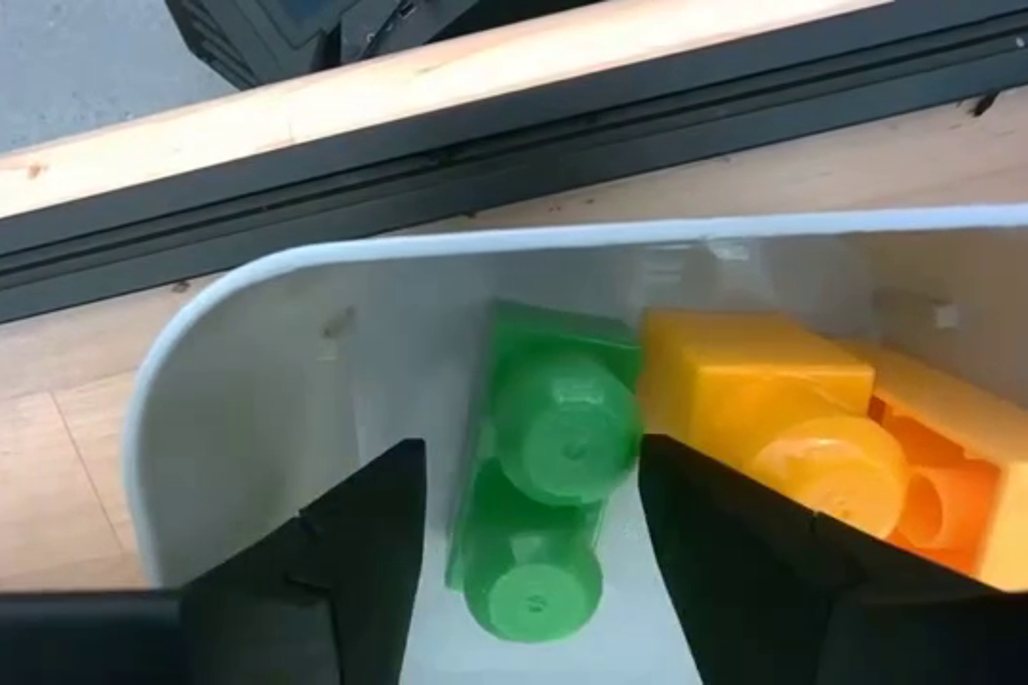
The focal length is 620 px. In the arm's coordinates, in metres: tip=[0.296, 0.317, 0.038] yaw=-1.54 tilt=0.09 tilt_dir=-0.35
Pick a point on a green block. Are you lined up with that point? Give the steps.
Green block: pixel (543, 499)
Where the gripper would land: (530, 456)
Gap right in the image ≈ 0.003 m
Gap up in the image ≈ -0.008 m
Image right, in the arm's axes = (cos(yaw), sin(yaw)) = (cos(-1.54), sin(-1.54)) = (0.031, -1.000)
Image up, in the arm's axes = (-sin(yaw), cos(yaw)) = (1.000, 0.031)
Move = gap right · image right + gap up · image up = 0.003 · (0.031, -1.000) + (-0.008) · (1.000, 0.031) = (-0.008, -0.003) m
Target = tip + move = (0.296, 0.317) + (-0.008, -0.003) = (0.288, 0.314) m
Length of the move = √((-0.008)² + (-0.003)²) = 0.009 m
Lined up (within 0.02 m)? 0.009 < 0.02, so yes
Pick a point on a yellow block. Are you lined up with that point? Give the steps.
Yellow block: pixel (771, 419)
Where the gripper would land: (530, 456)
Gap right in the image ≈ 0.036 m
Gap up in the image ≈ 0.011 m
Image right, in the arm's axes = (cos(yaw), sin(yaw)) = (cos(-1.54), sin(-1.54)) = (0.031, -1.000)
Image up, in the arm's axes = (-sin(yaw), cos(yaw)) = (1.000, 0.031)
Move = gap right · image right + gap up · image up = 0.036 · (0.031, -1.000) + 0.011 · (1.000, 0.031) = (0.012, -0.036) m
Target = tip + move = (0.296, 0.317) + (0.012, -0.036) = (0.308, 0.281) m
Length of the move = √(0.012² + (-0.036)²) = 0.038 m
Lined up (within 0.02 m)? 0.038 ≥ 0.02, so no
